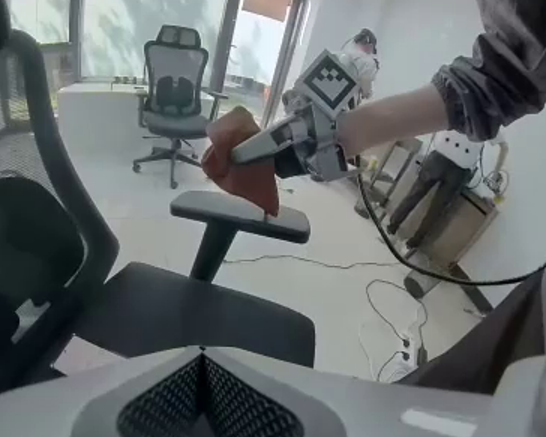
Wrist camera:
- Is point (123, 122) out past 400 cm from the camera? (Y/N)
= N
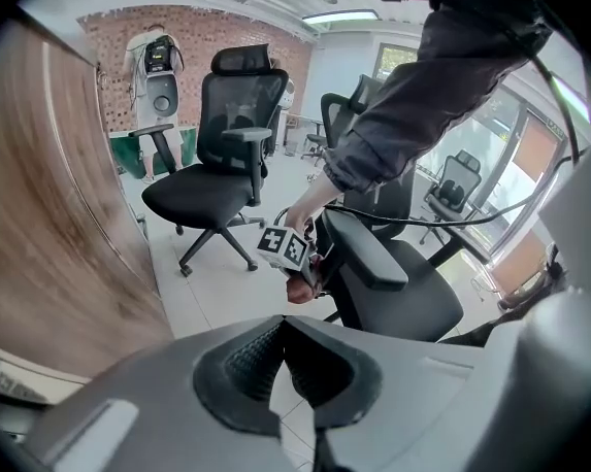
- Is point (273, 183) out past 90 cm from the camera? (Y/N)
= Y
